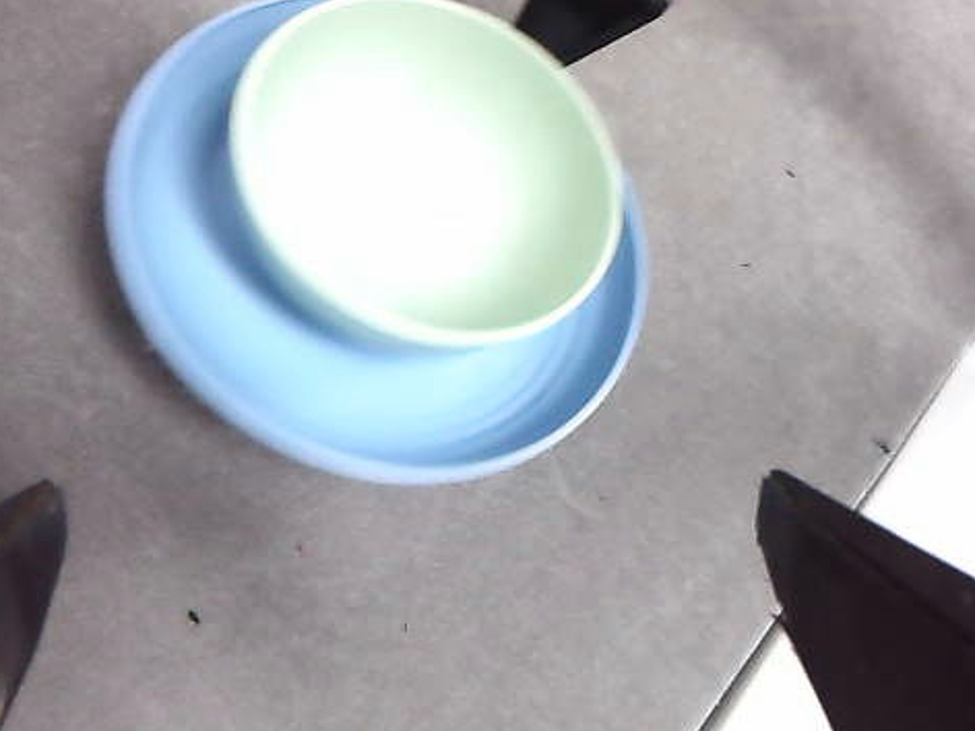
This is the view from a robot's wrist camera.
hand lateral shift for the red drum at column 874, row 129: No red drum in view.
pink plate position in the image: Can't see any pink plate.
plate (x, y): column 341, row 380
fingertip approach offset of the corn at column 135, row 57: Not found.
bowl (x, y): column 422, row 162
